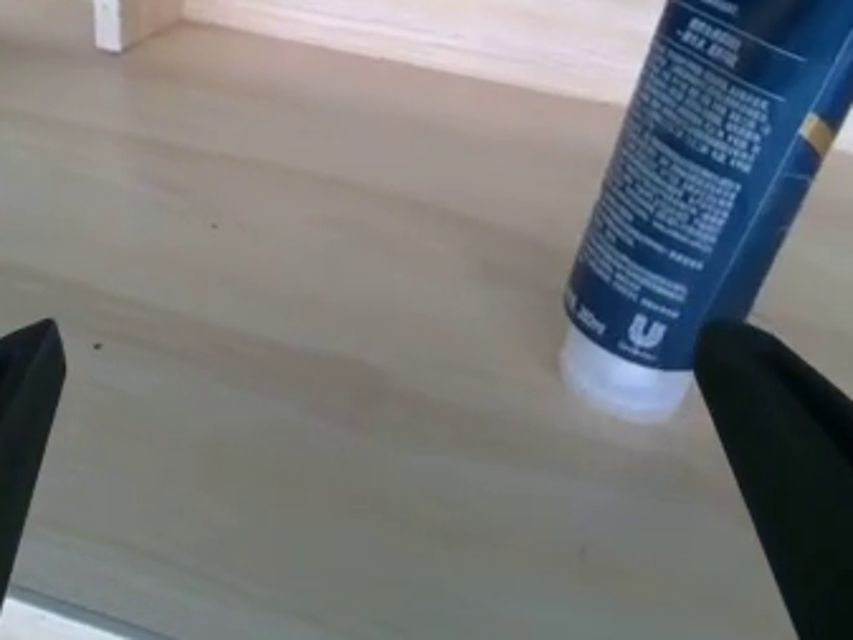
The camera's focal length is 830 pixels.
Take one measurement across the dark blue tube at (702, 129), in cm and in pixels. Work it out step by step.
Physical size ~ 5.6 cm
Edges: (632, 94), (807, 181)
Size in the image = sqrt((807 - 632)**2 + (181 - 94)**2) = 195 px
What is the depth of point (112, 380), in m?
0.272
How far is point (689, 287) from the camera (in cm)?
23.4
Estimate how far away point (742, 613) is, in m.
0.225
